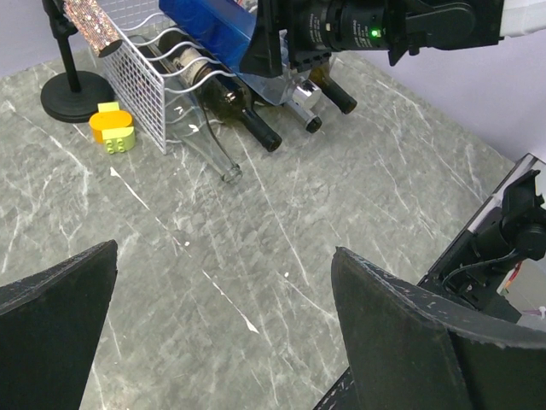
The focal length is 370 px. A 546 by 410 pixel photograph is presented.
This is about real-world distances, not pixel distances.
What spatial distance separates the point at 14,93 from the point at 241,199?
0.42m

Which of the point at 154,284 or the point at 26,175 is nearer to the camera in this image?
the point at 154,284

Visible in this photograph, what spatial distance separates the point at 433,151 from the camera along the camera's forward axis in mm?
713

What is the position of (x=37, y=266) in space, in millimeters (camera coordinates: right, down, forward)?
(-296, 77, 436)

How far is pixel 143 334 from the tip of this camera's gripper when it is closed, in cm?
33.5

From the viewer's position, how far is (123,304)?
436 millimetres

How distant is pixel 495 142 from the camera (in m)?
0.79

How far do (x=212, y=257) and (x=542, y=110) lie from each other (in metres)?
0.65

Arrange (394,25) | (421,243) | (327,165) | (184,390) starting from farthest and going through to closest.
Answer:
(327,165) → (421,243) → (184,390) → (394,25)

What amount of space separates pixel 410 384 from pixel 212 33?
0.54 meters

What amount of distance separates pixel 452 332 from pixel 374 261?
1.631 ft

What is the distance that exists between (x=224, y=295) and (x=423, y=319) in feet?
1.35

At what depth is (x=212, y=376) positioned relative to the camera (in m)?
0.42

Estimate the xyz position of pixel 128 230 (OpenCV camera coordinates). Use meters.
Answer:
(-0.199, 0.035, 0.491)

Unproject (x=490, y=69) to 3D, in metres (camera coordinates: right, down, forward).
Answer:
(0.403, -0.252, 0.723)

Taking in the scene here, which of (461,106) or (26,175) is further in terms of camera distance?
(461,106)

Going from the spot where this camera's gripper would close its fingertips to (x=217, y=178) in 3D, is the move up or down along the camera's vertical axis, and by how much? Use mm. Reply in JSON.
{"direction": "up", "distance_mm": 59}

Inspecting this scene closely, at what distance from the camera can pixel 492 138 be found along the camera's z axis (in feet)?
2.59

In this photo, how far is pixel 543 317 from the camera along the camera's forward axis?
0.56 m

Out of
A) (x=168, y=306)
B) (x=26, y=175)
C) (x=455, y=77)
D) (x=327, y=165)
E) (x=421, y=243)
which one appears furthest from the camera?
(x=455, y=77)

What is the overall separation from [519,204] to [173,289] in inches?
17.77

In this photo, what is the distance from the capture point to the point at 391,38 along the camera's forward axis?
1.233ft

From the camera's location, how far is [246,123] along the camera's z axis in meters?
0.58

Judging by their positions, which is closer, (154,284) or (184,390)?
(184,390)

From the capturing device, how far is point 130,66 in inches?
19.89

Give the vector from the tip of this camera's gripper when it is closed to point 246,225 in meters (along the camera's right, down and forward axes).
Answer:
(-0.019, 0.011, 0.389)

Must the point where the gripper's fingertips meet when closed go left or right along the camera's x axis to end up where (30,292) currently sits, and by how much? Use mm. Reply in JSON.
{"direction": "left", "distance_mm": 39}
